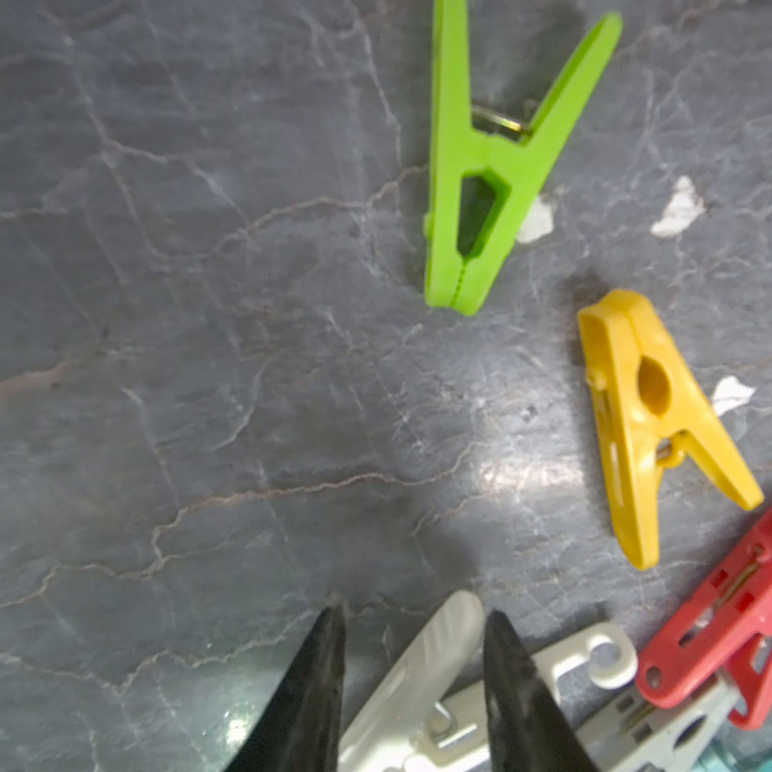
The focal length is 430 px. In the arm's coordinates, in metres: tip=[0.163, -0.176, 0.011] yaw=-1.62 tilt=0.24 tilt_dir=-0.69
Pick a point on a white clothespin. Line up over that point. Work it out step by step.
White clothespin: at (423, 665)
Spot straight below the gripper: (406, 606)
Error right in the picture ≈ 0.003 m
Error up in the picture ≈ -0.010 m
Picture right, in the arm's axes = (cos(yaw), sin(yaw)) = (cos(-1.62), sin(-1.62)) = (-0.049, -0.999)
Picture up, in the arm's axes = (-sin(yaw), cos(yaw)) = (0.999, -0.049)
Move = error right × picture right + error up × picture up = 0.003 × (-0.049, -0.999) + (-0.010) × (0.999, -0.049) = (-0.010, -0.003) m
Goal = tip + move = (0.163, -0.176) + (-0.010, -0.003) = (0.153, -0.179) m
Length of the move = √((-0.010)² + (-0.003)²) = 0.010 m
Lined up before moving (within 0.02 m)? 0.010 < 0.02, so yes
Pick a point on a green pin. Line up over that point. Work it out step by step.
Green pin: at (483, 173)
Spot straight below the gripper: (406, 606)
Error right in the picture ≈ 0.013 m
Error up in the picture ≈ 0.086 m
Picture right, in the arm's axes = (cos(yaw), sin(yaw)) = (cos(-1.62), sin(-1.62)) = (-0.049, -0.999)
Picture up, in the arm's axes = (-sin(yaw), cos(yaw)) = (0.999, -0.049)
Move = error right × picture right + error up × picture up = 0.013 × (-0.049, -0.999) + 0.086 × (0.999, -0.049) = (0.085, -0.017) m
Goal = tip + move = (0.163, -0.176) + (0.085, -0.017) = (0.248, -0.193) m
Length of the move = √(0.085² + (-0.017)²) = 0.087 m
Lined up before moving (within 0.02 m)? 0.087 ≥ 0.02, so no
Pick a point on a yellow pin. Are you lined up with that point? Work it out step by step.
Yellow pin: at (645, 428)
Spot straight below the gripper: (406, 606)
Error right in the picture ≈ 0.045 m
Error up in the picture ≈ 0.044 m
Picture right, in the arm's axes = (cos(yaw), sin(yaw)) = (cos(-1.62), sin(-1.62)) = (-0.049, -0.999)
Picture up, in the arm's axes = (-sin(yaw), cos(yaw)) = (0.999, -0.049)
Move = error right × picture right + error up × picture up = 0.045 × (-0.049, -0.999) + 0.044 × (0.999, -0.049) = (0.042, -0.047) m
Goal = tip + move = (0.163, -0.176) + (0.042, -0.047) = (0.205, -0.223) m
Length of the move = √(0.042² + (-0.047)²) = 0.063 m
Lined up (within 0.02 m)? 0.063 ≥ 0.02, so no
